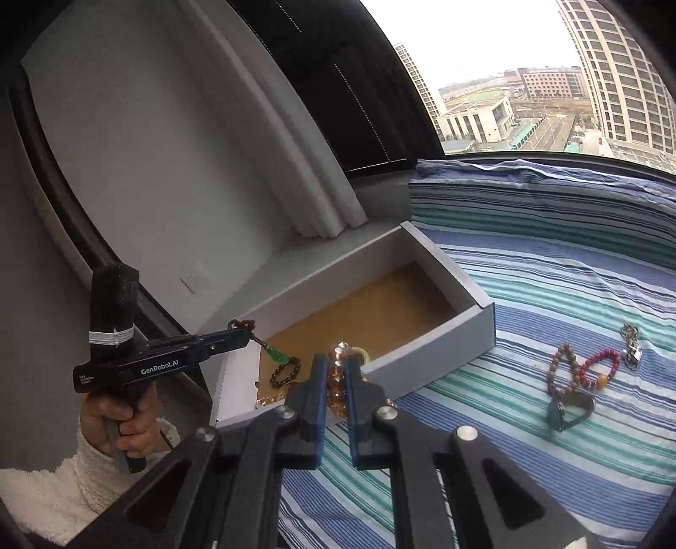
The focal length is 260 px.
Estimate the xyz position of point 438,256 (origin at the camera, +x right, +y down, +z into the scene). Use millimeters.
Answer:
(177, -58, 415)

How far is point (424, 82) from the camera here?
1.726 feet

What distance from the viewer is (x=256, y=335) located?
655 millimetres

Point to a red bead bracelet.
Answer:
(600,365)

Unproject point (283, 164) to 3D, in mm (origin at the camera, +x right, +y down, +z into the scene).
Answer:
(-175, -434, 799)

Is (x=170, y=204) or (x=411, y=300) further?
(x=170, y=204)

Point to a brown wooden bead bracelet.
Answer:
(560, 368)

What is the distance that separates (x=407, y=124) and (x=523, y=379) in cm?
73.5

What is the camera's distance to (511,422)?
0.251 meters

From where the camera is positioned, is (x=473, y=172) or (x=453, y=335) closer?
(x=453, y=335)

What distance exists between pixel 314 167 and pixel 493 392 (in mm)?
792

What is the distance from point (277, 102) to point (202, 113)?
0.408 meters

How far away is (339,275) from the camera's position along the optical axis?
59.7 centimetres

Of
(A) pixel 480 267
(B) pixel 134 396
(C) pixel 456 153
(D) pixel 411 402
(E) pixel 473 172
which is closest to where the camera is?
(B) pixel 134 396

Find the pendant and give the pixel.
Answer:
[277, 354]

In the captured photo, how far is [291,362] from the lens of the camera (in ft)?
1.810

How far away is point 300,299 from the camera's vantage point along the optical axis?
617 mm

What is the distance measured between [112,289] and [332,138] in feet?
3.236

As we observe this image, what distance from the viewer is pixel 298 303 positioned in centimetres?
62.2

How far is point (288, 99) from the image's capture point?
25.18 inches
